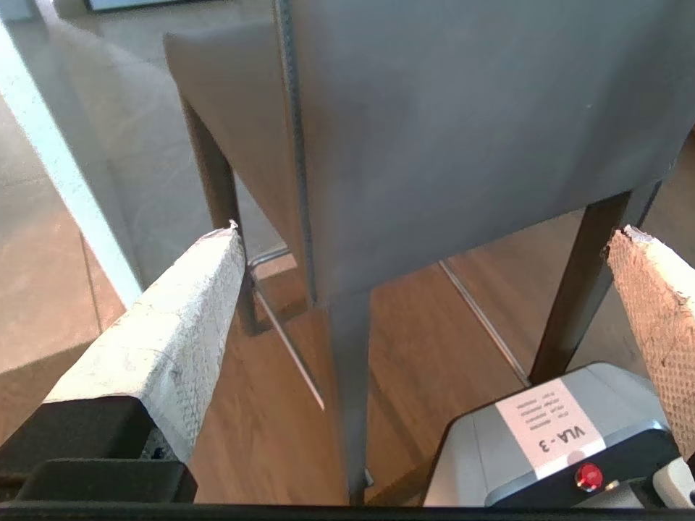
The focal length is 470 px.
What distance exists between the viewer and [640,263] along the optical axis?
0.388ft

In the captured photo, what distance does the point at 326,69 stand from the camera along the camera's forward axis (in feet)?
0.693

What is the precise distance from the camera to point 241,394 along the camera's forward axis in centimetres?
88.3

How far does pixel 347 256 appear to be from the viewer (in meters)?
0.306

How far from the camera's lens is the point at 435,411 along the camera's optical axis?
0.850 m

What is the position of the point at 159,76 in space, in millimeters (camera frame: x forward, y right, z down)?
(1725, -654, -646)

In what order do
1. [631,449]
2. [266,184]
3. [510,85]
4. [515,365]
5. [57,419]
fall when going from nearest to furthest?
1. [57,419]
2. [510,85]
3. [266,184]
4. [631,449]
5. [515,365]

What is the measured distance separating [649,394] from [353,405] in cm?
41.7

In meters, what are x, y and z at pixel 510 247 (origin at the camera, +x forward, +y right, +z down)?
(1.140, 0.400, -0.033)

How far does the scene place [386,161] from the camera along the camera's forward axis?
26.5 centimetres

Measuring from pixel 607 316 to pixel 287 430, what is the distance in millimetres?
707

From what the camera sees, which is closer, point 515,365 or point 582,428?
point 582,428

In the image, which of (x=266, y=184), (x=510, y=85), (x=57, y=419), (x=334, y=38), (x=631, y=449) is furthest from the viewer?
(x=631, y=449)

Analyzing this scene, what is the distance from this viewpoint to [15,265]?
110.5 cm

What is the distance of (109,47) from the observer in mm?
1868

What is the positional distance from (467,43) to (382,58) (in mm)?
50

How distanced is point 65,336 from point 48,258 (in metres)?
0.243

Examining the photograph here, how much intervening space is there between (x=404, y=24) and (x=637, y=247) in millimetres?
148

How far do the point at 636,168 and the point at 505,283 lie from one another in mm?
666

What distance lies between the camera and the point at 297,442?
32.27 inches

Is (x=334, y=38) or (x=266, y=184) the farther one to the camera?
(x=266, y=184)

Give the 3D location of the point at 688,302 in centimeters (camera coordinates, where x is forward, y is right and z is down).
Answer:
(9.9, 7.6, 0.9)

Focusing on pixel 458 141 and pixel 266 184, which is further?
pixel 266 184
